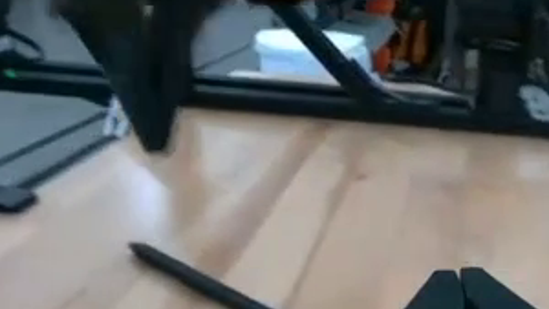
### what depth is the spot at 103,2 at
Approx. 10.2 in.

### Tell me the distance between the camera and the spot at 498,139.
Approx. 22.8 in.

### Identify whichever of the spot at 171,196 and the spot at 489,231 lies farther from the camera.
The spot at 171,196.

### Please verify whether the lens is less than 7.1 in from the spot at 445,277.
Yep.

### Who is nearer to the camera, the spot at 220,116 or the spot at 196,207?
The spot at 196,207.

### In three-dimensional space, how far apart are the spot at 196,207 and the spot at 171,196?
Approx. 1.2 in.

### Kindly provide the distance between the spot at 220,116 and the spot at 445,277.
Approx. 22.8 in.

